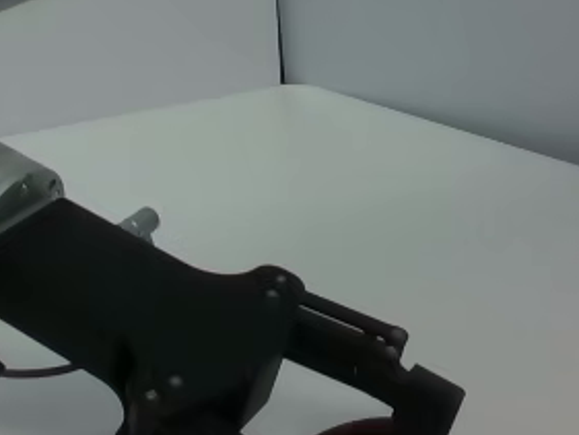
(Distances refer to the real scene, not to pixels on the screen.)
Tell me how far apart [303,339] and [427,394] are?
0.134ft

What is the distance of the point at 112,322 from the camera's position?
375mm

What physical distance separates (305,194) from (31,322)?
0.356 m

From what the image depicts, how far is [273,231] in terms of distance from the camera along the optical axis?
2.199 feet

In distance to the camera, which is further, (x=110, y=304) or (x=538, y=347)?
(x=538, y=347)

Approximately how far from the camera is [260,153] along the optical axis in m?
0.823

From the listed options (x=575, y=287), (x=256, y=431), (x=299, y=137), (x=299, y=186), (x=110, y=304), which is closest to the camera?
(x=110, y=304)

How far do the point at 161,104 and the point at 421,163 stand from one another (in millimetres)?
255

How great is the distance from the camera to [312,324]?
0.395 meters

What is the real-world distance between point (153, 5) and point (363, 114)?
0.581ft

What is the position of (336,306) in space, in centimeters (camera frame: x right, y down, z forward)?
(1.5, 2.8, 40.1)

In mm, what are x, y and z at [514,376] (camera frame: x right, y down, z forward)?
(86, 61, 500)

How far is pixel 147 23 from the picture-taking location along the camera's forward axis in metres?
0.925

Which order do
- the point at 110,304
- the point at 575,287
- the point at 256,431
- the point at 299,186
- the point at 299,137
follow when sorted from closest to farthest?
the point at 110,304 < the point at 256,431 < the point at 575,287 < the point at 299,186 < the point at 299,137

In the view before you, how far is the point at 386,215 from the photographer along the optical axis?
0.688m

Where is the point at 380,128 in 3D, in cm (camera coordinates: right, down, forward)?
(6.2, -6.1, 86.4)

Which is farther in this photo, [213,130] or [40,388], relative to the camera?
[213,130]

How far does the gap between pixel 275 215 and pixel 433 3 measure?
22.3cm

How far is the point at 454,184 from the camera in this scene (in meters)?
0.739

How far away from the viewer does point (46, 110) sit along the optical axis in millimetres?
902

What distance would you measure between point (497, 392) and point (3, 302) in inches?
7.76

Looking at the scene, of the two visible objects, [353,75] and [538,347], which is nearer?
[538,347]

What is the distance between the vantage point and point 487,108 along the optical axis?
0.821 m
